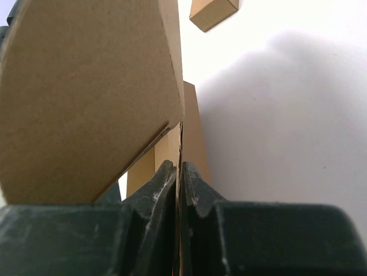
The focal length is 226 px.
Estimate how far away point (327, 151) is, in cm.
24.7
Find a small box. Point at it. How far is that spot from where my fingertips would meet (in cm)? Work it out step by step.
Where the fingertips would meet: pixel (178, 164), depth ~ 14.9 cm
Small box: pixel (213, 12), depth ~ 45.6 cm
Ahead = object depth - fingertip depth = 45.6 - 14.9 = 30.7 cm
Right of the fingertips ~ 6.7 cm
Down from the fingertips ~ -26.9 cm
Straight-line distance = sqrt(ahead**2 + right**2 + down**2) = sqrt(30.7**2 + 6.7**2 + (-26.9)**2) = 41.4 cm
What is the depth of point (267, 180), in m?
0.29
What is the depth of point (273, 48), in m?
0.35
